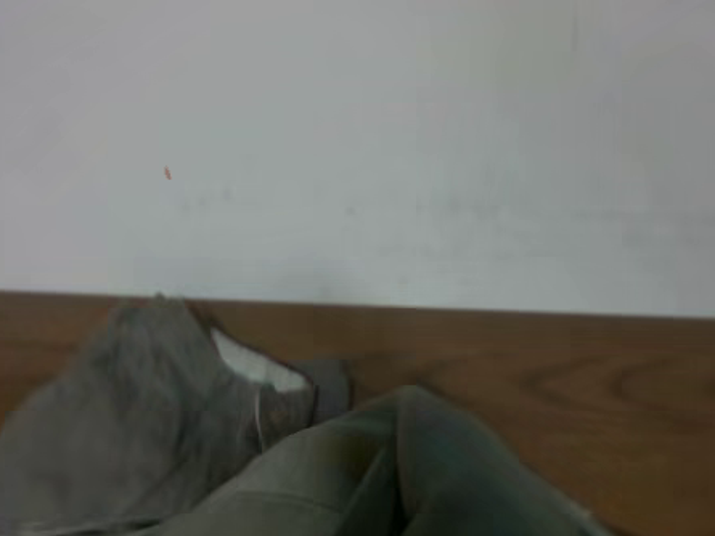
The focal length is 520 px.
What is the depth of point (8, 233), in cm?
55.3
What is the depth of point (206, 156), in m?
0.49
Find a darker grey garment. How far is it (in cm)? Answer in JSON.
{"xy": [129, 438], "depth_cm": 42.2}
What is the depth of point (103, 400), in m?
0.42
